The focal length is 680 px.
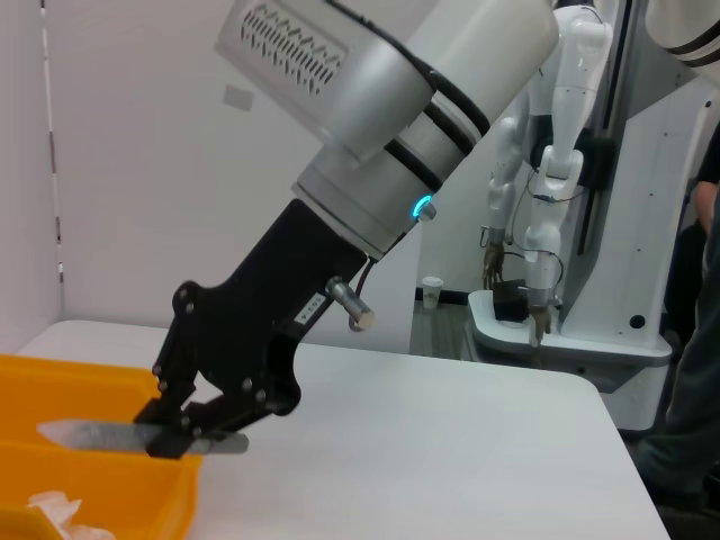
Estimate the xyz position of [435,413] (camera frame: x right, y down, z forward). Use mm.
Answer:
(78, 131, 639)

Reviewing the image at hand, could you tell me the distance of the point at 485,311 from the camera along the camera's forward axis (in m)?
2.146

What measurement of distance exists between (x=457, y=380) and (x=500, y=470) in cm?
14.7

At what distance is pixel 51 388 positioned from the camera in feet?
1.436

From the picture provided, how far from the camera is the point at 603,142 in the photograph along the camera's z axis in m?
1.833

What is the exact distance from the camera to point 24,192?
0.683 metres

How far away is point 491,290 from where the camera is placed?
232.4cm

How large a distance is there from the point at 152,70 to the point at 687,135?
1.537 m

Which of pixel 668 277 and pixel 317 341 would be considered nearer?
pixel 317 341

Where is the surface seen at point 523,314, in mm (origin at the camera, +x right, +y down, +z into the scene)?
(509, 123, 2042)

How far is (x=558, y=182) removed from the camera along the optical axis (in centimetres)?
174.9

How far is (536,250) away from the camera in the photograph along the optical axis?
177.5 centimetres

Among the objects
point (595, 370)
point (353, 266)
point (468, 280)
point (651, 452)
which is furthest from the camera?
point (468, 280)

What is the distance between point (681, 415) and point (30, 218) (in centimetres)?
136.2

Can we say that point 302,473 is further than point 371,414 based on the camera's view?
No

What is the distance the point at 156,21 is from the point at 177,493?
46.6 centimetres

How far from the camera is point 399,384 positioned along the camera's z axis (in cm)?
68.8
